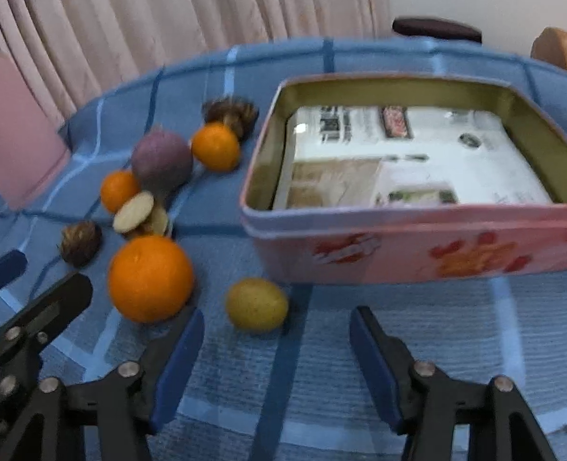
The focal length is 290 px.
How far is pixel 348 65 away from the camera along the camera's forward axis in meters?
0.23

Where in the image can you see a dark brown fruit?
[80, 242]

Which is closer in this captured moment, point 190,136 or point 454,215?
point 454,215

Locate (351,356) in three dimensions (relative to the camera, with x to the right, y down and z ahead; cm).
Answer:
(2.9, 5.3, 11.2)

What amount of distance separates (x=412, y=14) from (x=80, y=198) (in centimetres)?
252.3

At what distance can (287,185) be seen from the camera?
0.621 ft

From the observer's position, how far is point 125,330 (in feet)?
0.45

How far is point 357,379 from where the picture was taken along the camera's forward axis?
0.10 metres

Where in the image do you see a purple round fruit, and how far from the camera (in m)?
(162, 161), 0.186 m

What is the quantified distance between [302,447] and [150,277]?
99mm

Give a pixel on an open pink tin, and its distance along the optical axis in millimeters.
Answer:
(425, 246), 109 millimeters

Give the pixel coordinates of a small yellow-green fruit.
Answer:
(256, 303)

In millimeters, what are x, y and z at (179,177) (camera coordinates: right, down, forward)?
(-75, -39, 200)

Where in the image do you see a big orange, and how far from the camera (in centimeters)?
(150, 278), 12.3 centimeters

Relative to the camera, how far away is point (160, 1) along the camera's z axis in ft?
2.60

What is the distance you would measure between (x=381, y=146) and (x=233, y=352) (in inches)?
6.69

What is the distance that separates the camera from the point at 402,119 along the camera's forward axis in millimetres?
211

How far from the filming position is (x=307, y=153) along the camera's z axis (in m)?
0.21

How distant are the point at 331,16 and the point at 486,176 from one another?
1816 mm

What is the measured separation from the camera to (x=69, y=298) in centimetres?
9.9

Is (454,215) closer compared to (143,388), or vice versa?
(143,388)

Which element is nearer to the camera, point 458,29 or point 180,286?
point 180,286
